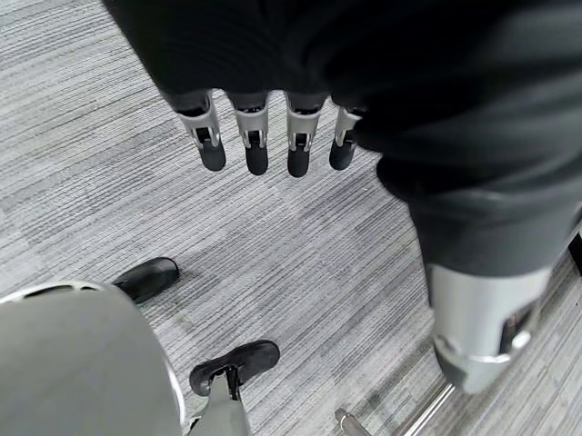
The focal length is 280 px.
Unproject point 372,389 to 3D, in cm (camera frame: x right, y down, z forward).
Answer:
(18.5, 38.0, 69.9)

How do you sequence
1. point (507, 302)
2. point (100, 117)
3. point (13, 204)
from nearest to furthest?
point (507, 302)
point (13, 204)
point (100, 117)

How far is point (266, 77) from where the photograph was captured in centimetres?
8.0

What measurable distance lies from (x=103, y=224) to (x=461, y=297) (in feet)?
2.053

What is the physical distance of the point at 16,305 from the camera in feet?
0.583

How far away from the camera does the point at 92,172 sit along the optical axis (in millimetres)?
549

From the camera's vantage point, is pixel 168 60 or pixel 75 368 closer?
pixel 168 60

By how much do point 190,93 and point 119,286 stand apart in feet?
1.751

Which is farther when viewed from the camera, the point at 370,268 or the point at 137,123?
the point at 370,268

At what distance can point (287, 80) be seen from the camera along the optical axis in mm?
79

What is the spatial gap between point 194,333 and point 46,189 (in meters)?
0.383

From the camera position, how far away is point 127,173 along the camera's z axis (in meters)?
0.569

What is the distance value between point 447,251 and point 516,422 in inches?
44.27

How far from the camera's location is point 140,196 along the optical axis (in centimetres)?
57.2

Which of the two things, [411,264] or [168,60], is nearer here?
[168,60]

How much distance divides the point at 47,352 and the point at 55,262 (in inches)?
17.68

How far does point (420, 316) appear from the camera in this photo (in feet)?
2.544

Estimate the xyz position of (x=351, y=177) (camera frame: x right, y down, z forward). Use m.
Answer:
(0.143, -0.149, 0.743)

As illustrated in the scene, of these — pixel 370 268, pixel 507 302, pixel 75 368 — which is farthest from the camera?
pixel 370 268

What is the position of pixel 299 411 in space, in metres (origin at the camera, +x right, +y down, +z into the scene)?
(0.006, 0.394, 0.632)

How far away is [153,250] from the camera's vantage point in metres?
0.571

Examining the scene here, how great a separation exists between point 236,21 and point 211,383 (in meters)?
0.604

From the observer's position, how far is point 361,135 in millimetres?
70
